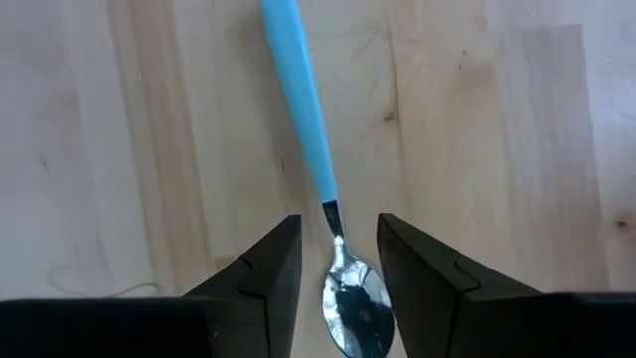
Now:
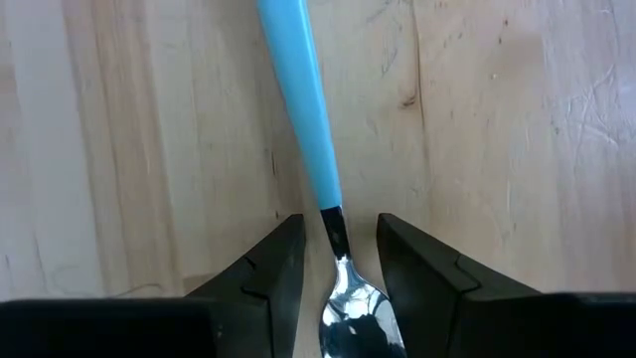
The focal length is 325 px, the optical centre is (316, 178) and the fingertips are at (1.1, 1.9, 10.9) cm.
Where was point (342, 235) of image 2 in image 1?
[338, 221]
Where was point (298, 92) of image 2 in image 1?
[304, 112]
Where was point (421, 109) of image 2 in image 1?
[399, 123]
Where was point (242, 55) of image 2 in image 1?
[258, 81]
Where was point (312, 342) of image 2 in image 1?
[316, 309]
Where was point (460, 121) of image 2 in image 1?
[430, 131]
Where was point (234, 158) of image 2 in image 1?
[252, 161]
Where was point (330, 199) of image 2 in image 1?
[328, 194]
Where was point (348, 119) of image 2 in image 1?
[342, 131]
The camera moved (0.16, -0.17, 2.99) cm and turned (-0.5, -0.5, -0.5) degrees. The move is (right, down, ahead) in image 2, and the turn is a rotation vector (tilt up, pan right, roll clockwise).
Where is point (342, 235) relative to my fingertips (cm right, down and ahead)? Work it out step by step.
Same point in image 1: (338, 221)
Lens distortion: small
Corrected for the turn = (338, 221) rotated by (0.5, 0.5, 0.5) degrees = (340, 218)
Parallax in y = 218 − 235 = -17 px
Pixels from centre = 218 − 178 = 40 px
Depth = (focal length × move down − pixels from centre × move ahead) / parallax = (325 × (-0.17) − 40 × 2.99) / (-17) = (-55.25 − 119.6) / (-17) = -174.85 / (-17) = 10.3 cm
Right of the camera = (x − centre x) × depth / focal length = (342 − 316) × 10.3 / 325 = 0.8 cm
Down from the camera = (y − centre y) × depth / focal length = (235 − 178) × 10.3 / 325 = 1.8 cm
From the fingertips = (right, down, depth) − fingertips = (0.8, 1.8, 10.3) − (1.1, 1.9, 10.9) = (-0.3, -0.1, -0.6) cm
Would the fingertips close on that exact spot? yes
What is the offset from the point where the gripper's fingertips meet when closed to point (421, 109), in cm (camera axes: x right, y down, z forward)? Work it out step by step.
Same point in image 1: (399, 123)
Lens distortion: small
Corrected for the turn = (399, 123) rotated by (0.5, 0.5, 0.5) degrees = (403, 121)
Parallax in x = 403 − 421 = -18 px
Pixels from centre = 403 − 316 = 87 px
Depth = (focal length × move right − pixels from centre × move ahead) / parallax = (325 × 0.16 − 87 × 2.99) / (-18) = (52 − 260.13) / (-18) = -208.13 / (-18) = 11.6 cm
Right of the camera = (x − centre x) × depth / focal length = (421 − 316) × 11.6 / 325 = 3.7 cm
Down from the camera = (y − centre y) × depth / focal length = (109 − 178) × 11.6 / 325 = -2.5 cm
From the fingertips = (right, down, depth) − fingertips = (3.7, -2.5, 11.6) − (1.1, 1.9, 10.9) = (2.6, -4.4, 0.7) cm
Would the fingertips close on that exact spot? no
